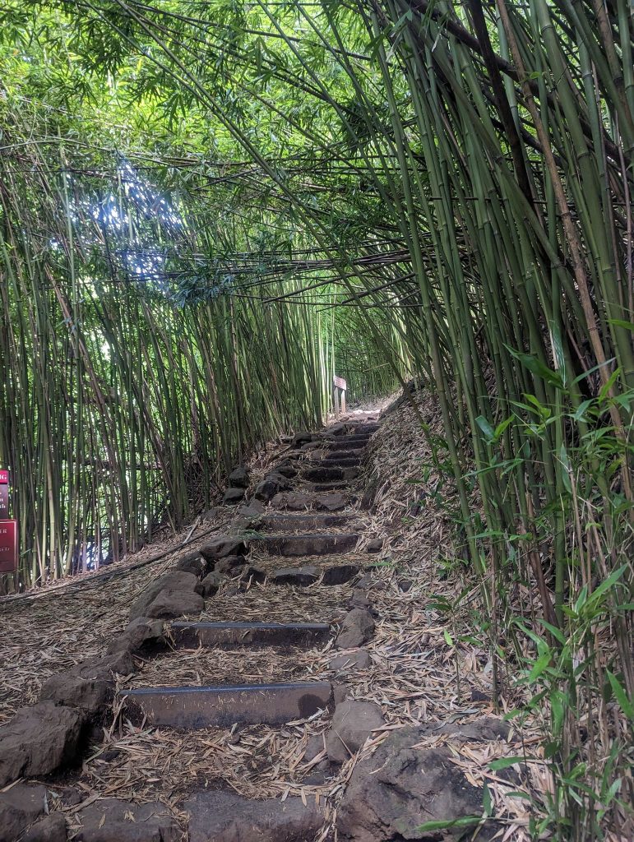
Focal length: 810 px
Query: Which one's nearer, the wooden plank step edge at column 228, row 703 or pixel column 6, row 557?
Result: the wooden plank step edge at column 228, row 703
Query: Does the volcanic rock at column 79, row 692 lie beyond 28 feet of the camera?
Result: no
Query: The volcanic rock at column 79, row 692 is how far from the wooden plank step edge at column 228, row 703? No need to be exact. Don't use digits.
Result: two feet
